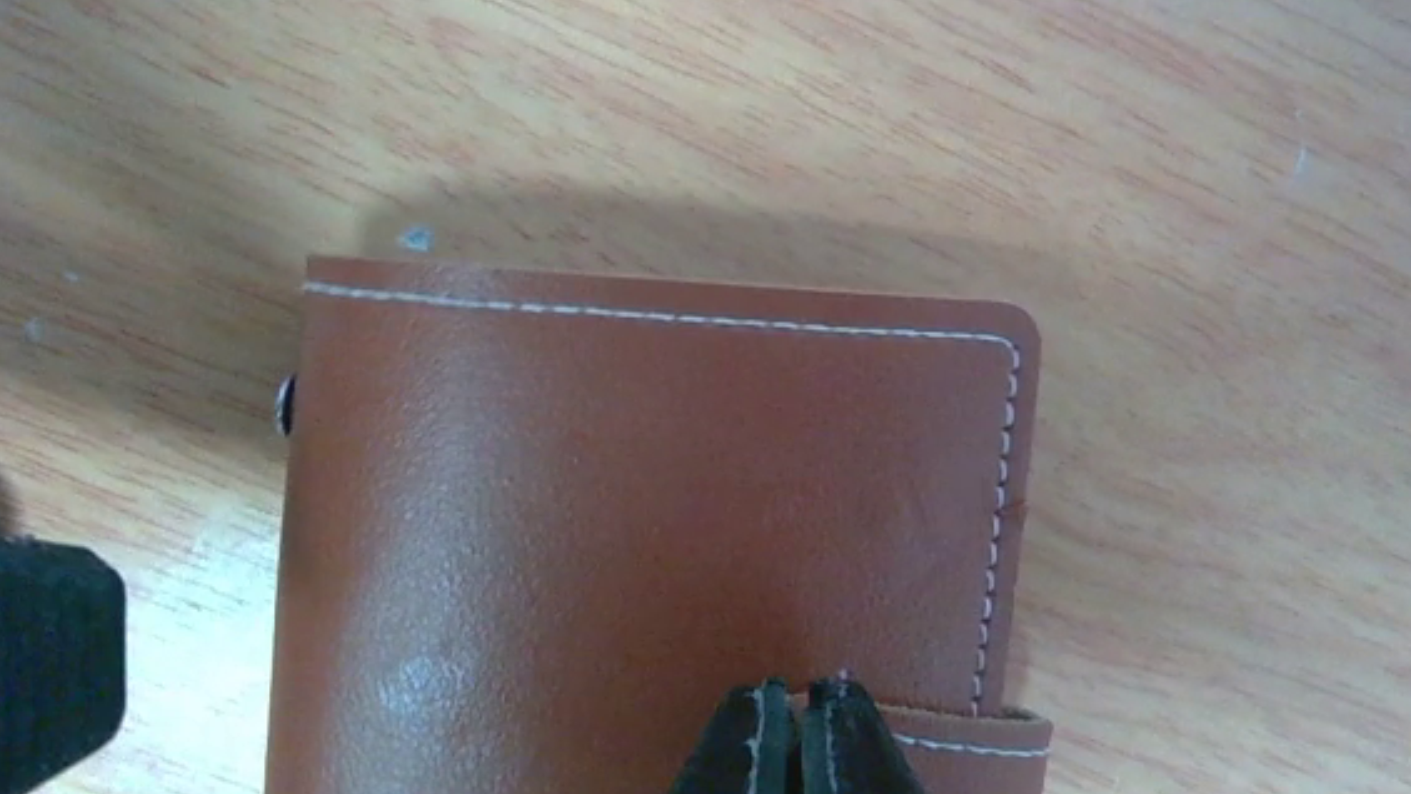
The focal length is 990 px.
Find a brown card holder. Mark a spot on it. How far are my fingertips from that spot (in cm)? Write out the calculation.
Where the fingertips would meet: pixel (793, 738), depth ~ 9.5 cm
Brown card holder: pixel (590, 503), depth ~ 9.6 cm
Ahead = object depth - fingertip depth = 9.6 - 9.5 = 0.1 cm
Right of the fingertips ~ -2.0 cm
Down from the fingertips ~ -2.3 cm
Total distance = sqrt(ahead**2 + right**2 + down**2) = sqrt(0.1**2 + (-2.0)**2 + (-2.3)**2) = 3.0 cm
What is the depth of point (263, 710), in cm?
11.5
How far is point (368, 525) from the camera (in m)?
0.096
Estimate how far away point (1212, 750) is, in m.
0.121
